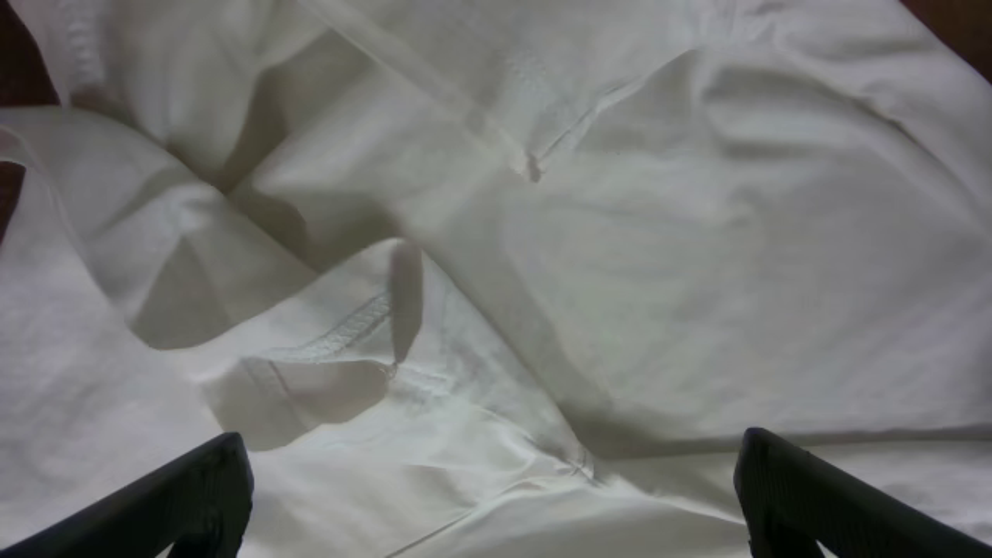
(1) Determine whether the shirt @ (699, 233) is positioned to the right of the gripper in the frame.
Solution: yes
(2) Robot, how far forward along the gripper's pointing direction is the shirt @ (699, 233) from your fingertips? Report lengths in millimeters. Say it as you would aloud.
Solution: one hundred twenty-one millimetres
